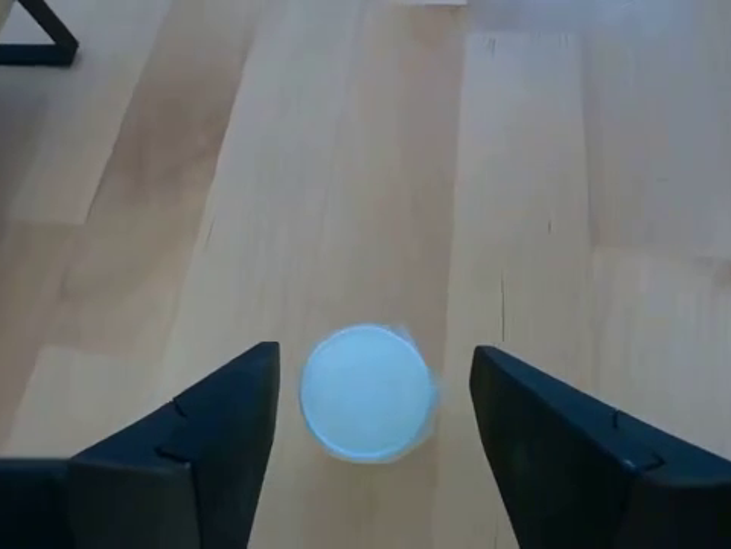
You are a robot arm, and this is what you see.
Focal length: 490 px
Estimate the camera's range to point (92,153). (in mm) About 198 mm.
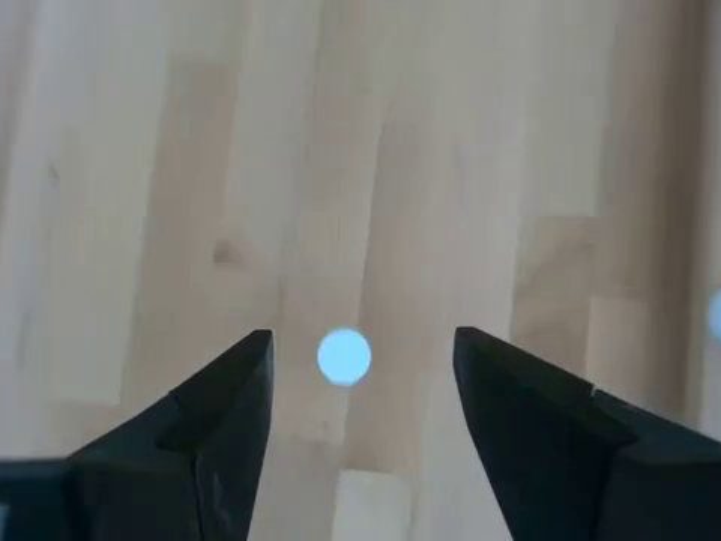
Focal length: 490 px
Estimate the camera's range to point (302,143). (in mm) About 304 mm.
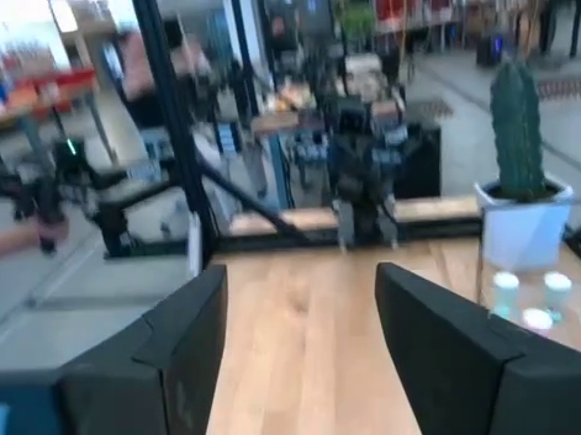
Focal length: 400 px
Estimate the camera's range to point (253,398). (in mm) About 561 mm.
